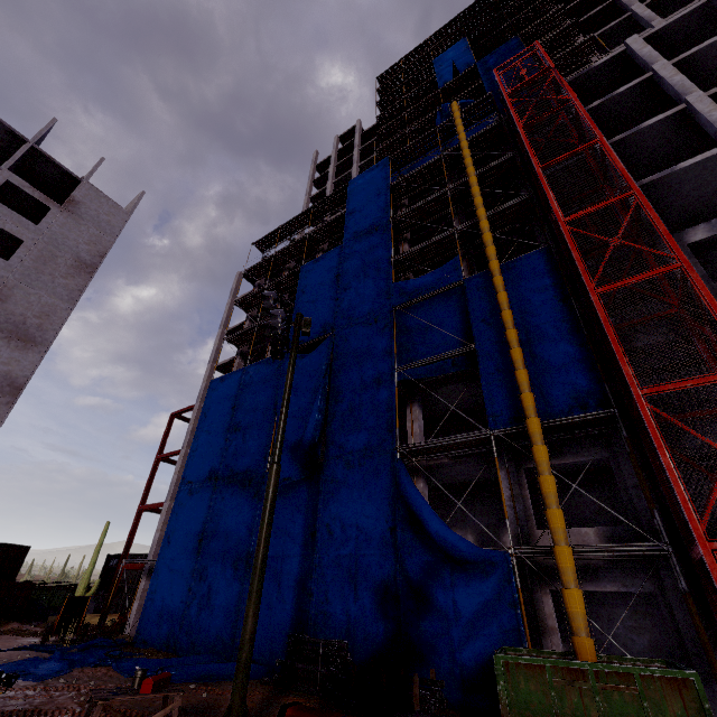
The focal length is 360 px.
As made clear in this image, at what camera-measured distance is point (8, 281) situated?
25125 mm

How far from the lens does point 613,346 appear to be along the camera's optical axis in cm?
1147

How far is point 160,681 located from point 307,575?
831cm

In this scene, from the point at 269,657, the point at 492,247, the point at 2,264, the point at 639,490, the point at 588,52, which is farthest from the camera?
the point at 588,52

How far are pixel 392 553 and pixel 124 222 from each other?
121ft

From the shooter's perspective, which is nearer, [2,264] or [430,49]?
[2,264]

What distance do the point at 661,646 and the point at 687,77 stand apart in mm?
28058

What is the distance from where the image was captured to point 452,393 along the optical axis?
18547 mm

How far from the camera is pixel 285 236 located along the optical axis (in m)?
35.5

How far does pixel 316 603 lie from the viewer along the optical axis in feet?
46.5

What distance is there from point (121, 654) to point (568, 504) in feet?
68.4

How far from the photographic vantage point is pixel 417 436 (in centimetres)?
1717

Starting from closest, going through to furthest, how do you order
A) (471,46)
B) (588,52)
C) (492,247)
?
(492,247) < (588,52) < (471,46)

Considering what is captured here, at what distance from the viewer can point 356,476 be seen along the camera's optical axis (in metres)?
15.9

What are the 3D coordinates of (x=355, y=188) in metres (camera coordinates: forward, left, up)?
(29.12, 0.23, 13.79)

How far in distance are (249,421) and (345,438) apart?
794 centimetres

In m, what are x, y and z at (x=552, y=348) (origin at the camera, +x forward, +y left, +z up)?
(13.69, -7.42, 0.36)

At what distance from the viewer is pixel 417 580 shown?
40.7 ft

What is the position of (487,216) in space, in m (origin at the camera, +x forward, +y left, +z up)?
(19.44, -7.02, 7.68)

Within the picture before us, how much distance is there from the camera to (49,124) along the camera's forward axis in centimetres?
3072

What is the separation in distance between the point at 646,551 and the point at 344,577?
10.1 meters

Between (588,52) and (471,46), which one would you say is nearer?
(588,52)

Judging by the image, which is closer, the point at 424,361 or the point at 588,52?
the point at 424,361
